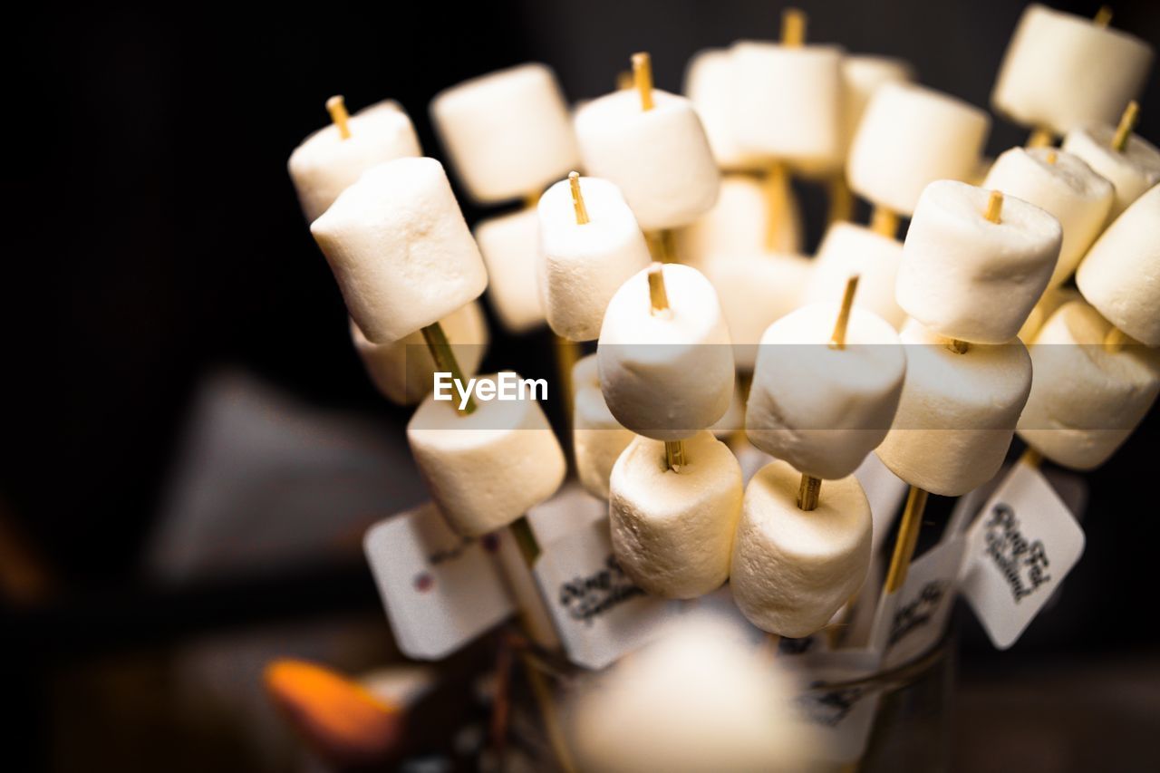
Query: Is the camera more than 0.2 metres away from the wooden skewer at (906, 538)?
Result: yes
Query: Could you figure out which of the point at (520, 148) and the marshmallow at (401, 248) is farther away?
Result: It would be the point at (520, 148).
Query: Check if the point at (459, 246) is closer to camera than the point at (718, 227).
Result: yes
Query: Estimate how far from the lens the paper tag at (1019, 553) is.
Result: That's 0.283 metres.
Query: Say the depth of the point at (582, 548).
Result: Close to 0.278 metres.
